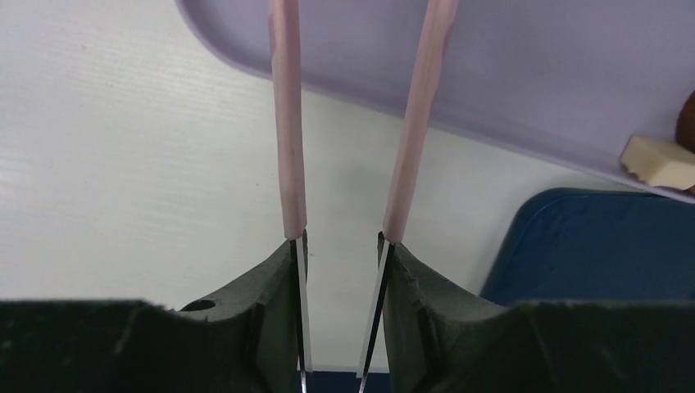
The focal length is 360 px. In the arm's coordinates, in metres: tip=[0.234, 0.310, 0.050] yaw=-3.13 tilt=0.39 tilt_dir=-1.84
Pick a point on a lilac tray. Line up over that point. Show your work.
Lilac tray: at (568, 74)
Going straight down, the gripper lands at: (333, 189)
Offset right in the image ≈ 0.111 m
Offset up in the image ≈ 0.058 m
Image right, in the arm's axes = (cos(yaw), sin(yaw)) = (cos(-3.13), sin(-3.13)) = (-1.000, -0.012)
Image up, in the arm's axes = (-sin(yaw), cos(yaw)) = (0.012, -1.000)
Move = offset right × image right + offset up × image up = 0.111 × (-1.000, -0.012) + 0.058 × (0.012, -1.000) = (-0.110, -0.059) m
New position = tip + move = (0.234, 0.310) + (-0.110, -0.059) = (0.124, 0.251) m
Length of the move = √((-0.110)² + (-0.059)²) = 0.125 m
Lined up to begin with (within 0.02 m)? 0.125 ≥ 0.02, so no
